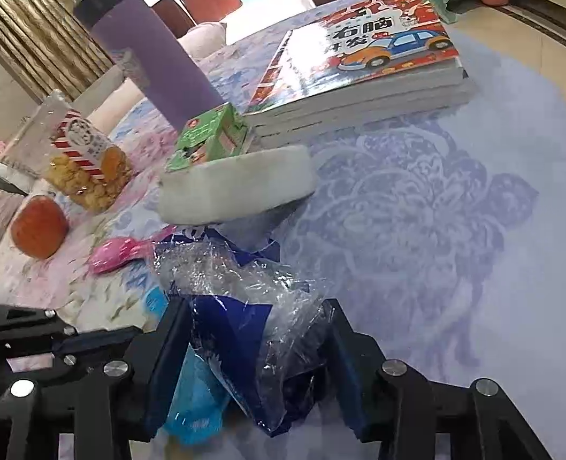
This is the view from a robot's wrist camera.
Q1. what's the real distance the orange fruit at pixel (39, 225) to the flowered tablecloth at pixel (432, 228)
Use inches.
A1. Straight line: 17.7 inches.

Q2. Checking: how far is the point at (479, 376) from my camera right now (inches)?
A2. About 3.7 inches from the camera.

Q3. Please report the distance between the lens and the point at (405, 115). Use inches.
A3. Maybe 7.7 inches.

